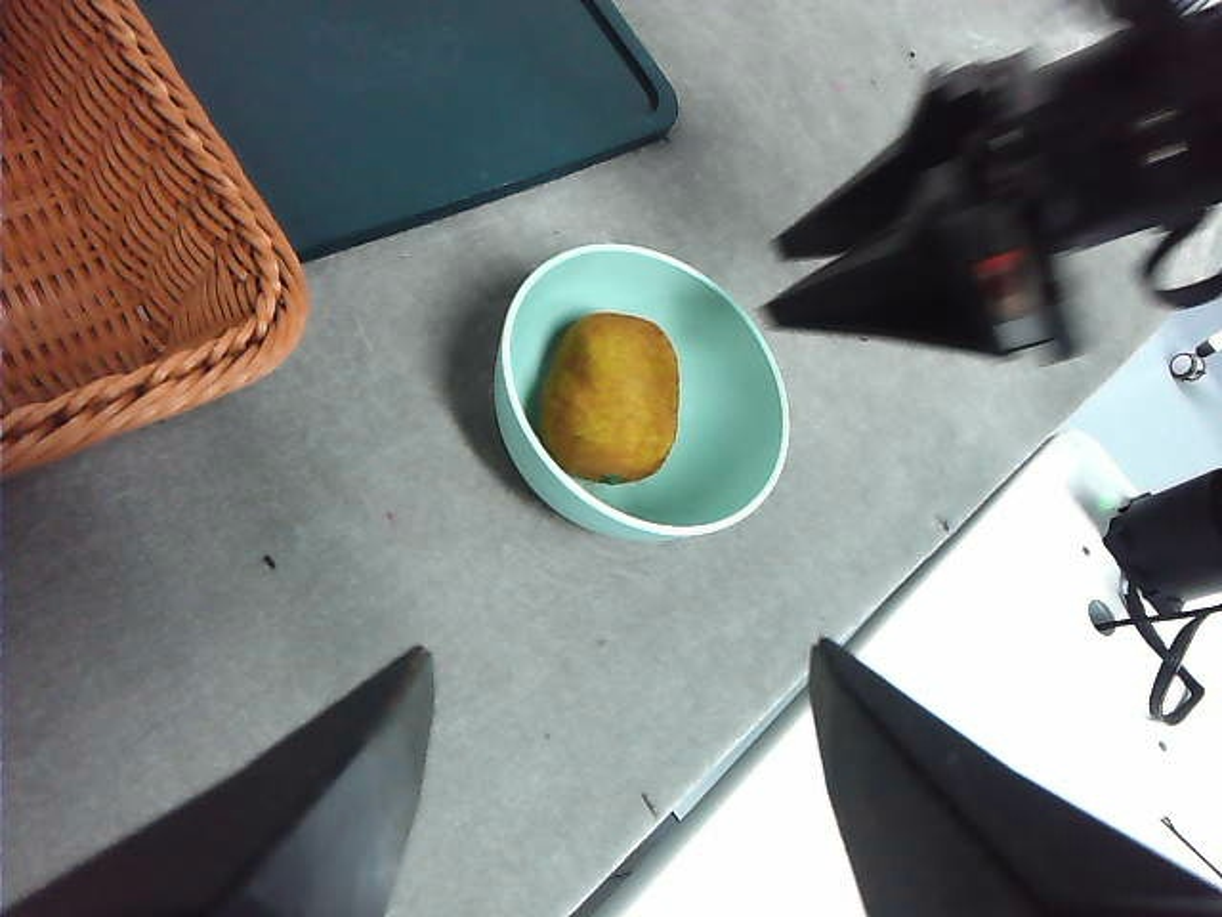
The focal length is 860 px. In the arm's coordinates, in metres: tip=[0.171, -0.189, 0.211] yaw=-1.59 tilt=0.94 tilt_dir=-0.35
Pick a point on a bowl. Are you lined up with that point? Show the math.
Bowl: at (730, 400)
Where the gripper would land if lowered straight down: (384, 826)
Error right in the picture ≈ 0.119 m
Error up in the picture ≈ 0.170 m
Picture right, in the arm's axes = (cos(yaw), sin(yaw)) = (cos(-1.59), sin(-1.59)) = (-0.019, -1.000)
Picture up, in the arm's axes = (-sin(yaw), cos(yaw)) = (1.000, -0.019)
Move = error right × picture right + error up × picture up = 0.119 × (-0.019, -1.000) + 0.170 × (1.000, -0.019) = (0.168, -0.122) m
Target = tip + move = (0.171, -0.189) + (0.168, -0.122) = (0.339, -0.311) m
Distance to move = √(0.168² + (-0.122)²) = 0.208 m
Lined up (within 0.02 m)? 0.208 ≥ 0.02, so no
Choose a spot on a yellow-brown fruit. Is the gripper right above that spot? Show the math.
Yellow-brown fruit: at (608, 398)
Where the gripper would land if lowered straight down: (384, 826)
Error right in the picture ≈ 0.055 m
Error up in the picture ≈ 0.146 m
Picture right, in the arm's axes = (cos(yaw), sin(yaw)) = (cos(-1.59), sin(-1.59)) = (-0.019, -1.000)
Picture up, in the arm's axes = (-sin(yaw), cos(yaw)) = (1.000, -0.019)
Move = error right × picture right + error up × picture up = 0.055 × (-0.019, -1.000) + 0.146 × (1.000, -0.019) = (0.145, -0.058) m
Target = tip + move = (0.171, -0.189) + (0.145, -0.058) = (0.316, -0.247) m
Distance to move = √(0.145² + (-0.058)²) = 0.156 m
Lined up (within 0.02 m)? 0.156 ≥ 0.02, so no
